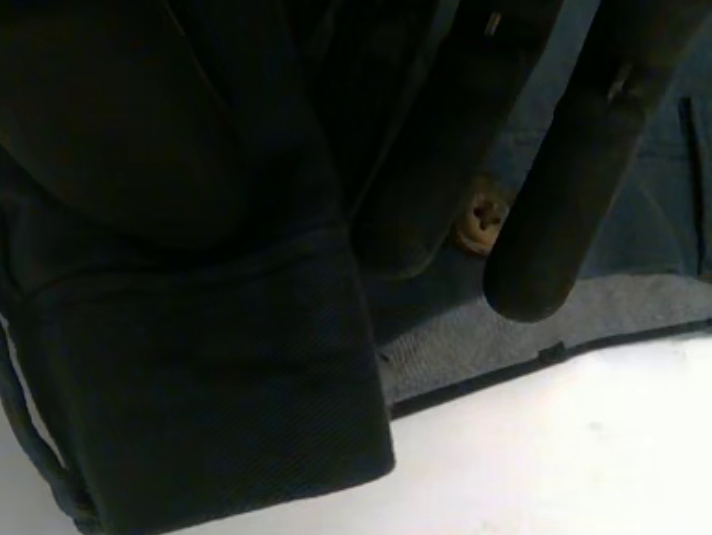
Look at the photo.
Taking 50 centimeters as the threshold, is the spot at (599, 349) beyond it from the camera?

no

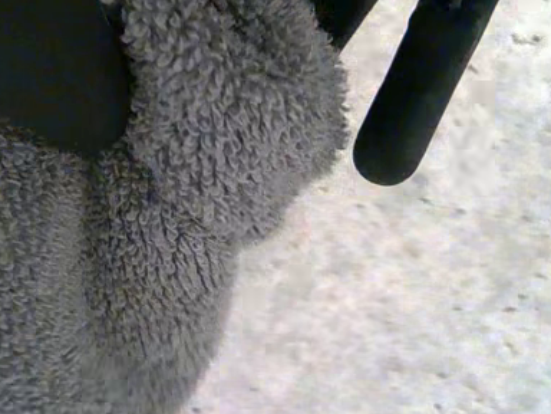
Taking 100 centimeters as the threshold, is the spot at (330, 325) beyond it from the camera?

no

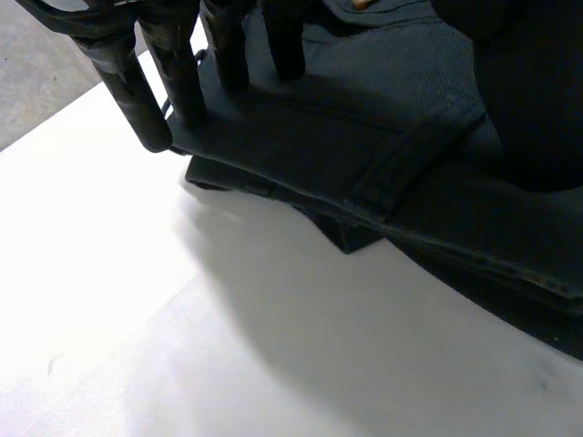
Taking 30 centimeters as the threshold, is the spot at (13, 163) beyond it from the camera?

yes

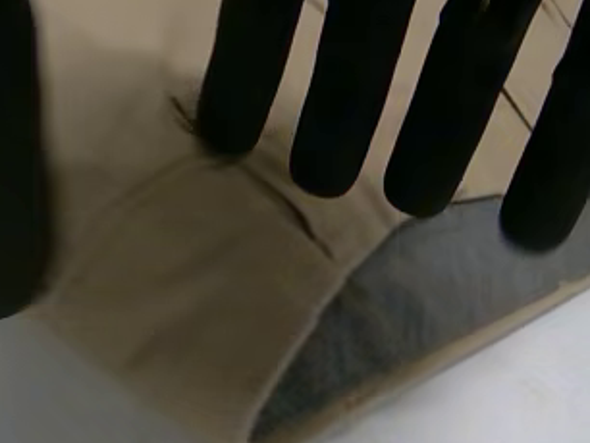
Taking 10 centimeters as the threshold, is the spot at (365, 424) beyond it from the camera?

yes

